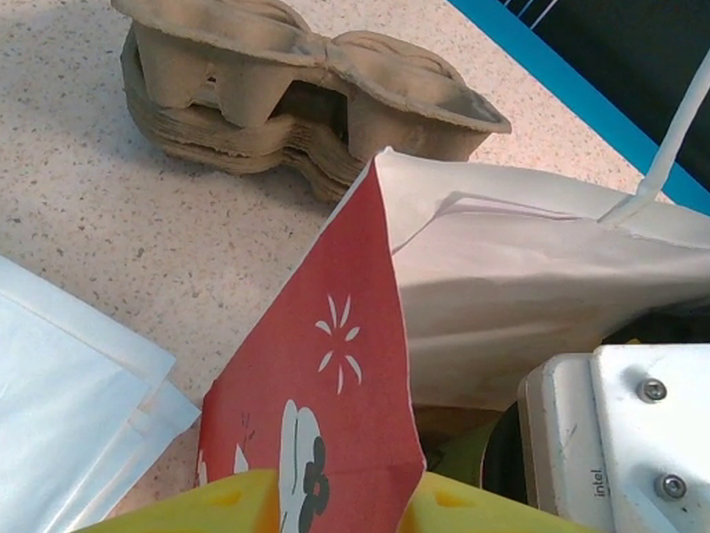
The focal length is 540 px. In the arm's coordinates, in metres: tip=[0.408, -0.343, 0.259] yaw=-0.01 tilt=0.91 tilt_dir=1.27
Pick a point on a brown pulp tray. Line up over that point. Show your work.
Brown pulp tray: pixel (234, 86)
Where the gripper would land: (335, 497)
Offset right in the picture ≈ -0.013 m
Offset up in the picture ≈ 0.196 m
Picture right, in the arm's axes = (cos(yaw), sin(yaw)) = (cos(-0.01), sin(-0.01)) = (1.000, -0.010)
Picture up, in the arm's axes = (-sin(yaw), cos(yaw)) = (0.010, 1.000)
Move = offset right · picture right + offset up · picture up = -0.013 · (1.000, -0.010) + 0.196 · (0.010, 1.000) = (-0.011, 0.196) m
Target = tip + move = (0.408, -0.343) + (-0.011, 0.196) = (0.397, -0.147) m
Distance to move = √((-0.011)² + 0.196²) = 0.196 m
Lined up before moving (within 0.02 m)? 0.196 ≥ 0.02, so no
